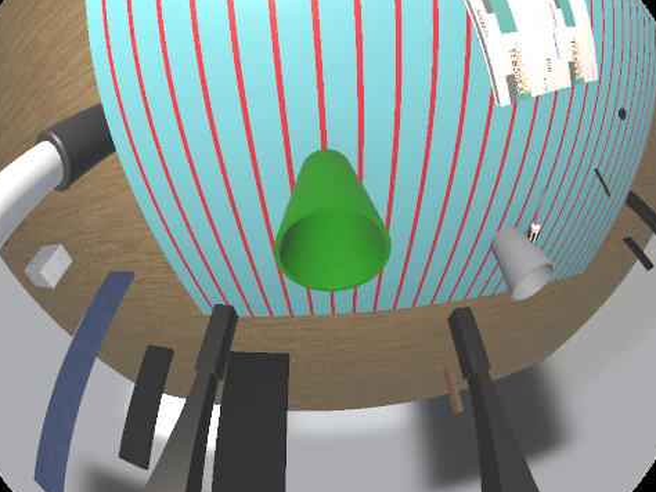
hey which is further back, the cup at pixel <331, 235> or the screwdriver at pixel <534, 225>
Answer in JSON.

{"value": "screwdriver"}

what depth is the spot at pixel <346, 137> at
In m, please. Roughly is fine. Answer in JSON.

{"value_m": 0.21}

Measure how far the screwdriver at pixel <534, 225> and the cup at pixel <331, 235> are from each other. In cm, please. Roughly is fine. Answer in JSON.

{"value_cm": 30}

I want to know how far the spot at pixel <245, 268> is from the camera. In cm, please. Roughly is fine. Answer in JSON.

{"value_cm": 31}

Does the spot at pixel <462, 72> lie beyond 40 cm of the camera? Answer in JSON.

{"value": false}

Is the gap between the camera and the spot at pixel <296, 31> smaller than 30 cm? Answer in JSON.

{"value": true}

